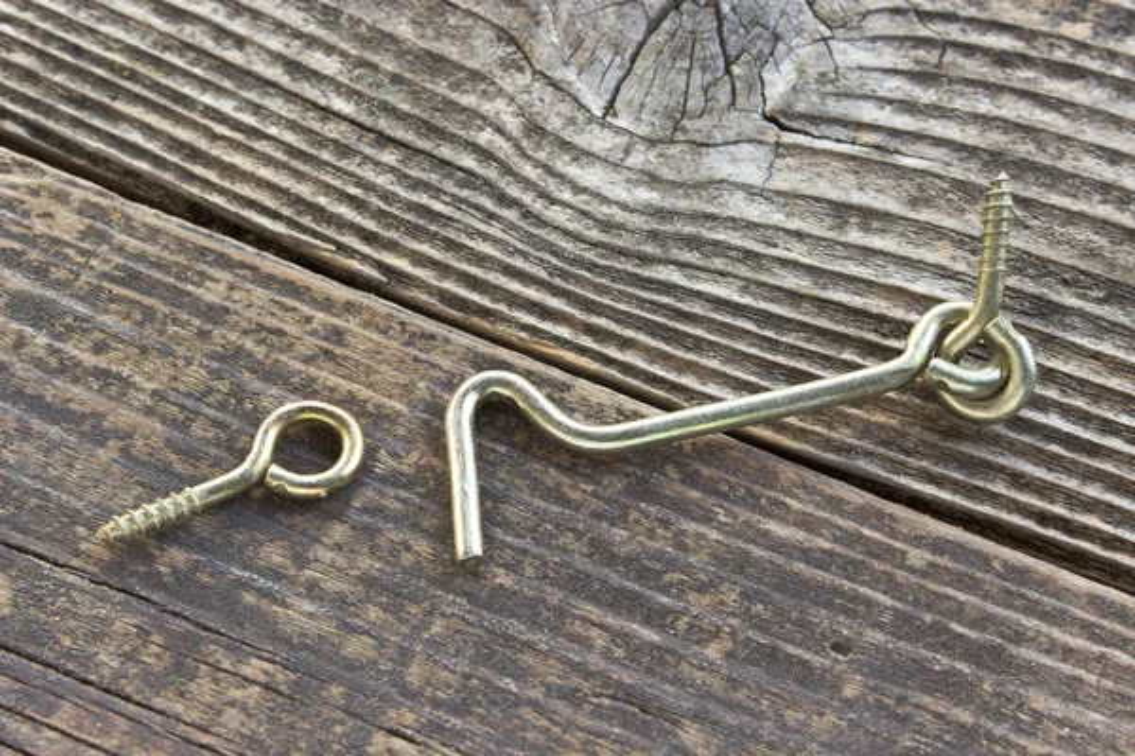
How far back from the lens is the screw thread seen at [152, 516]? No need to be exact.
~24 cm
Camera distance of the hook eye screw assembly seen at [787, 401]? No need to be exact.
~25 cm
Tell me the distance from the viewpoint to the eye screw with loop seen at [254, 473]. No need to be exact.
~25 cm
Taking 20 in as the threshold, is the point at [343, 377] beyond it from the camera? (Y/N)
N
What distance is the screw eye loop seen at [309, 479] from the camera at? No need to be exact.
~25 cm
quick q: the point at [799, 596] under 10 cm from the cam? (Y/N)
N
